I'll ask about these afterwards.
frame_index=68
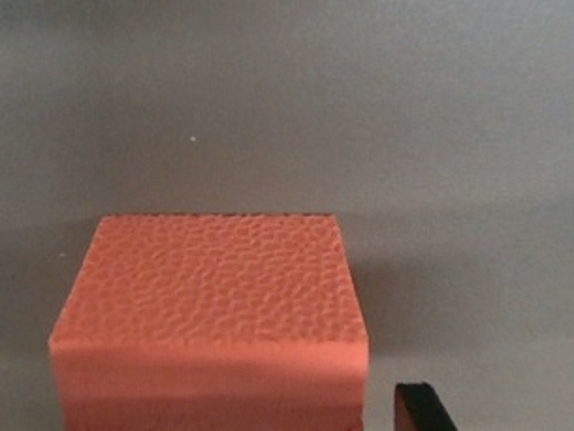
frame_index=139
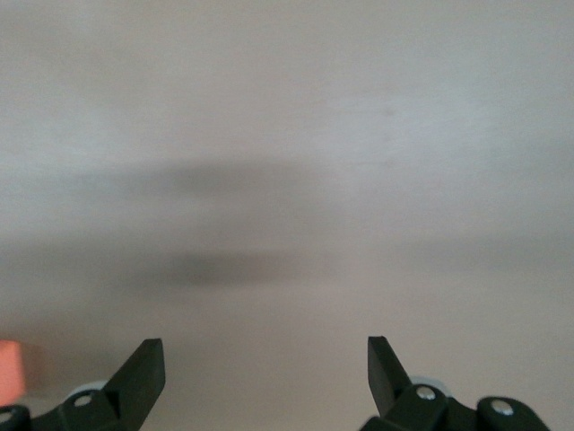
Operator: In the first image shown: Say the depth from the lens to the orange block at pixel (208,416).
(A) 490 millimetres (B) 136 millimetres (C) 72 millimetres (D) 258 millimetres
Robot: B
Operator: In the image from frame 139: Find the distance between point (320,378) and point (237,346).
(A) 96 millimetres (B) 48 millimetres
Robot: A
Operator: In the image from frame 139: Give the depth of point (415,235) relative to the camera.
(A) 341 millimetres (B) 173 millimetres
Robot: A
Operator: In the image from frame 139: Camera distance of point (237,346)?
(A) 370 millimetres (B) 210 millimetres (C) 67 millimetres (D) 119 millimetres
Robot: A
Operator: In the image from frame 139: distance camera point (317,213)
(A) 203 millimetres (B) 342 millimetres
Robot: B
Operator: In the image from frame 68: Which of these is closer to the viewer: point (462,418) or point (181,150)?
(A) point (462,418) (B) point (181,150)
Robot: B
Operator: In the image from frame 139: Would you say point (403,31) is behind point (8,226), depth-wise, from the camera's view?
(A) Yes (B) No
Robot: B
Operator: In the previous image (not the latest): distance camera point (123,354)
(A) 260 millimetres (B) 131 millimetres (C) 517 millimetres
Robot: B
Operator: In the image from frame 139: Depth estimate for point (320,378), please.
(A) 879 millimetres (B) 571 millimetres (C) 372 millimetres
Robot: C
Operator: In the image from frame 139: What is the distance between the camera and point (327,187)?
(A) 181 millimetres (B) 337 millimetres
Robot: B
